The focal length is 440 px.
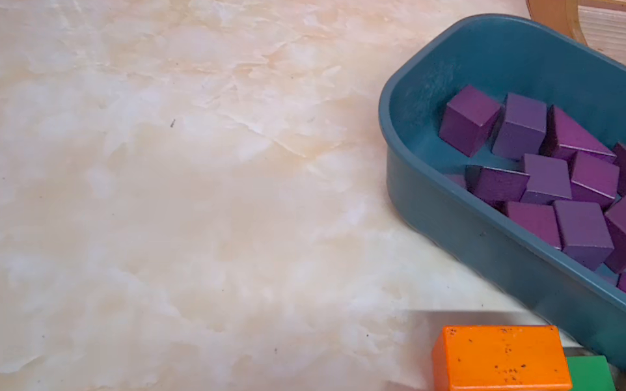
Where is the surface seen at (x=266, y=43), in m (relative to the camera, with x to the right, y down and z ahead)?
(-0.032, -0.113, 0.375)

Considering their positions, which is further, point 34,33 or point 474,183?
point 34,33

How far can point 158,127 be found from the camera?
31.9cm

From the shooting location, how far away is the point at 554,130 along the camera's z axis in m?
0.27

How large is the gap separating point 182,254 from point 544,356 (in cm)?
19.5

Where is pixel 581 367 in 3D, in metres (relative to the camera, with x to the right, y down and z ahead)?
(0.133, 0.080, 0.190)

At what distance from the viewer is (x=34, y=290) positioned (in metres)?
0.25

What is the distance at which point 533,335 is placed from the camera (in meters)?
0.19

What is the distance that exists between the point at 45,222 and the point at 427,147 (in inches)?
8.86

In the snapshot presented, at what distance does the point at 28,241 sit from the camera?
26.9 cm

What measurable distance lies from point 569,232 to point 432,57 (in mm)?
127

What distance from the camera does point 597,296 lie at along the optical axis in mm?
173

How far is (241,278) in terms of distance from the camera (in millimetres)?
249

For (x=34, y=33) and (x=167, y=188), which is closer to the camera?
(x=167, y=188)

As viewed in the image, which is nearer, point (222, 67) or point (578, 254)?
point (578, 254)

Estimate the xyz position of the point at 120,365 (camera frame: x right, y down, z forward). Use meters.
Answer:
(-0.086, 0.075, 0.225)

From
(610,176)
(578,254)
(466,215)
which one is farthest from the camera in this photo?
(610,176)

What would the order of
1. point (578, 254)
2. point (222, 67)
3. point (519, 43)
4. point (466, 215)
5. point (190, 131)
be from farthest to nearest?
point (222, 67), point (190, 131), point (519, 43), point (578, 254), point (466, 215)

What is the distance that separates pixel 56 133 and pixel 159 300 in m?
0.14

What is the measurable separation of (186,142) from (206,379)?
0.15m

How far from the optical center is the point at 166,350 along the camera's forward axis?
8.97 inches

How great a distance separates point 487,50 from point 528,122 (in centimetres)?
5.5

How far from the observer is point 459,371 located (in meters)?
0.18
